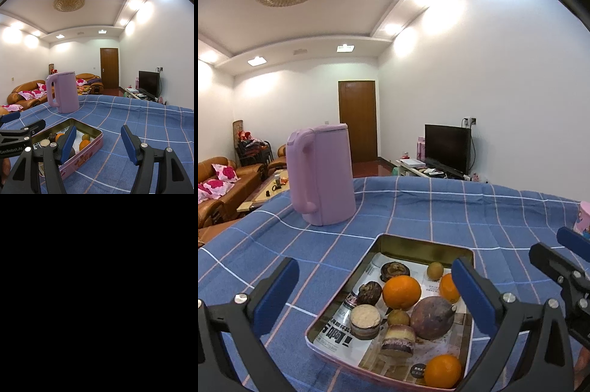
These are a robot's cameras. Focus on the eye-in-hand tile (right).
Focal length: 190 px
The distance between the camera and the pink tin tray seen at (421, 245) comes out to 0.27 m.
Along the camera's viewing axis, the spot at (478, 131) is 1.57 m out.
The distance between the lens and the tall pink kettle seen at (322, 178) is 0.36 m.
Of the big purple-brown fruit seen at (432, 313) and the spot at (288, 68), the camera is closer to the big purple-brown fruit seen at (432, 313).
